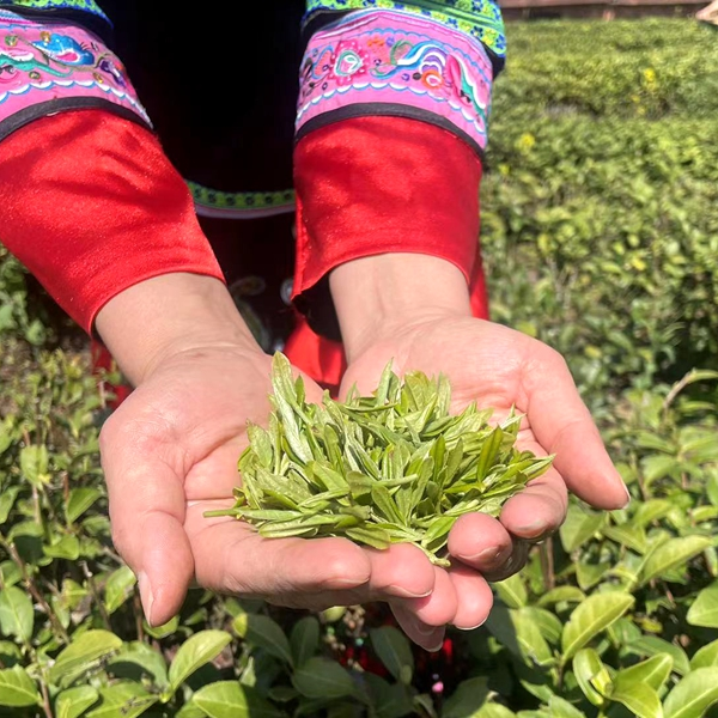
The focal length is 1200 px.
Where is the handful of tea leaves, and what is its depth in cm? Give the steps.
Position in the image: (377, 464)
Opposite edges: (238, 467), (552, 457)
Size in the image = √((552 − 238)² + (467 − 457)²) = 314 px
Physical size ≈ 14.5 cm
Depth = focal length × physical size / size in the image = 1200 × 14.5 / 314 = 55.4 cm
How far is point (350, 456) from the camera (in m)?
0.567
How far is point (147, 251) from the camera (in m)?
0.579
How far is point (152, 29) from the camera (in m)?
0.695
